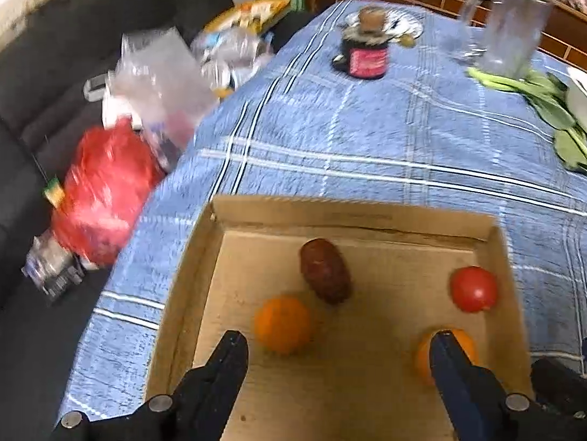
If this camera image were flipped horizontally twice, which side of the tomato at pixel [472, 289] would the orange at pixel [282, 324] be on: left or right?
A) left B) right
A)
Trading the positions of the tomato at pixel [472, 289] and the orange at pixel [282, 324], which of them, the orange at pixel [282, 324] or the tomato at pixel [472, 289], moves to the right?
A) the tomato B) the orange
B)
